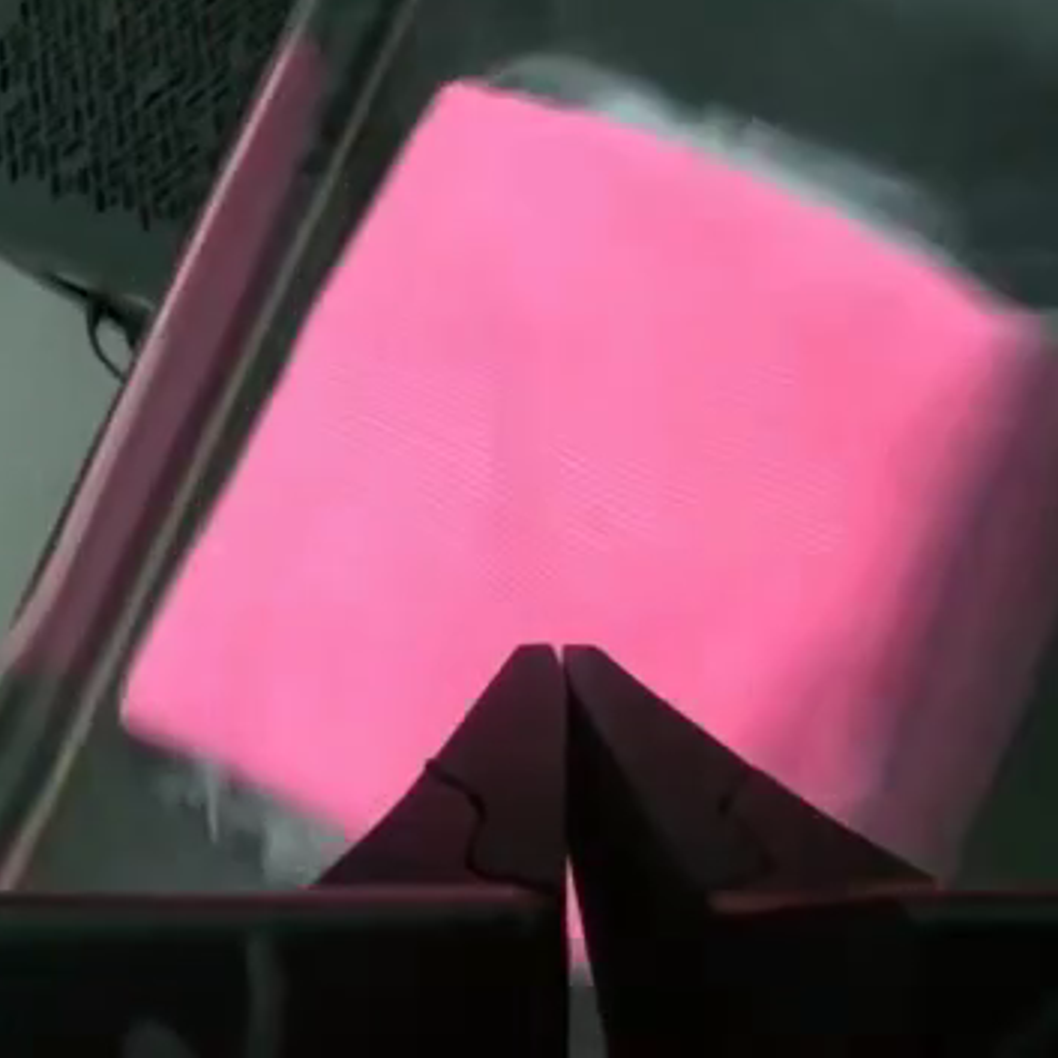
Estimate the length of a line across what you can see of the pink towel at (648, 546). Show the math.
Physical size: about 20.6 cm
Endpoints: (282, 378), (1012, 713)
Size in pixels = sqrt((1012 - 282)^2 + (713 - 378)^2) = 803 px
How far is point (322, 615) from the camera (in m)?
0.21
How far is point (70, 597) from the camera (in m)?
0.26
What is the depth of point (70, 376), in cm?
116.4
